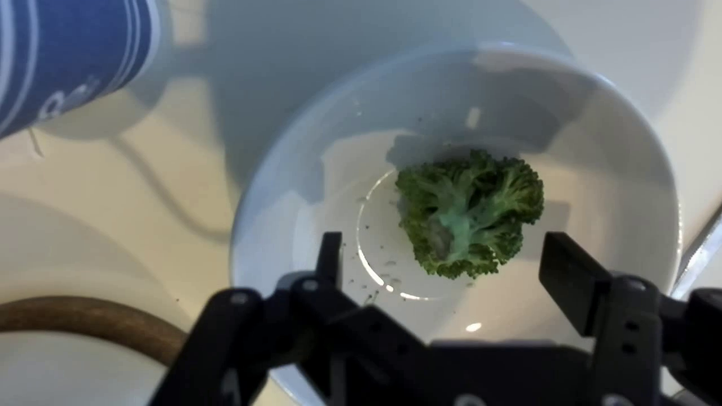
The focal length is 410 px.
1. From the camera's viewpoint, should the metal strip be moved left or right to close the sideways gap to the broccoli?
Left.
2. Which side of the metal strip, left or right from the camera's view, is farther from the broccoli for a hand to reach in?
Right.
